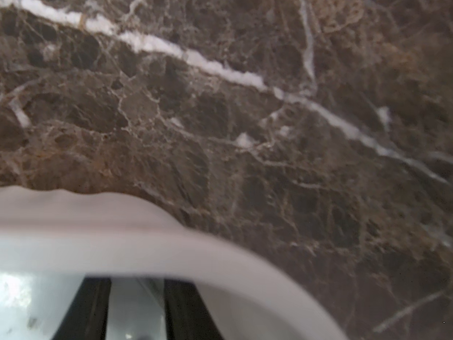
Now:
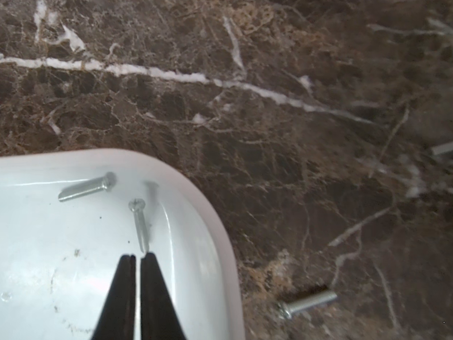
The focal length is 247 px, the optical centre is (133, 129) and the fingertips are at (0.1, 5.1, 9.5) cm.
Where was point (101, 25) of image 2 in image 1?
out of view
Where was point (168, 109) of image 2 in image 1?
[204, 118]
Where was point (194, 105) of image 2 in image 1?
[241, 120]
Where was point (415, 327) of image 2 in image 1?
out of view
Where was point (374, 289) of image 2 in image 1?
out of view
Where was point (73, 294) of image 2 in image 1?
out of view
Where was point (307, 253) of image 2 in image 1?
[347, 339]
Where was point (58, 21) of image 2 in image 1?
out of view
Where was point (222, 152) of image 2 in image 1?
[268, 194]
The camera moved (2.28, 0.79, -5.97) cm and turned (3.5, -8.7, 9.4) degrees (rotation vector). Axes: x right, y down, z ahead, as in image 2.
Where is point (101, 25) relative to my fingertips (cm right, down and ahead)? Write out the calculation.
In image 1: out of view, so can't triangulate
Estimated depth ≈ 16.4 cm
Right of the camera ≈ -2.1 cm
Down from the camera ≈ -6.5 cm
Offset = (right, down, depth) − fingertips = (-2.1, -6.5, 16.4) − (0.1, 5.1, 9.5) = (-2.2, -11.6, 6.9) cm
Would the fingertips close on that exact spot? no
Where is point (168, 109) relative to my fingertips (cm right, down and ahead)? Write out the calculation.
In image 1: (204, 118)
Lens distortion: small
Without the rotation = (204, 118) rotated by (-3.5, 8.7, -9.4) degrees = (245, 118)
Disparity in x = 245 − 168 = 77 px
Pixels from centre = 245 − 133 = 112 px
Depth = (focal length × move right − pixels from centre × move ahead) / disparity = (247 × 2.28 − 112 × (-5.97)) / 77 = (563.16 − (-668.64)) / 77 = 1231.8 / 77 = 16.0 cm
Right of the camera = (x − centre x) × depth / focal length = (168 − 133) × 16.0 / 247 = 2.3 cm
Down from the camera = (y − centre y) × depth / focal length = (109 − 129) × 16.0 / 247 = -1.3 cm
Offset = (right, down, depth) − fingertips = (2.3, -1.3, 16.0) − (0.1, 5.1, 9.5) = (2.2, -6.4, 6.5) cm
Would the fingertips close on that exact spot? no
